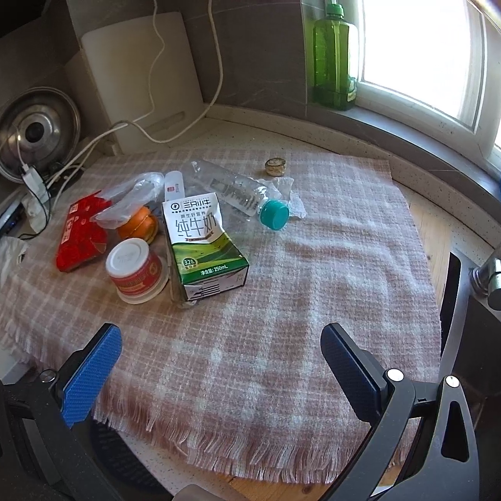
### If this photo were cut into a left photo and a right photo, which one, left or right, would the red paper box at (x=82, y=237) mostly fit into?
left

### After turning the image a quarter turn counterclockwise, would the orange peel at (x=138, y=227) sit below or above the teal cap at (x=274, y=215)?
below

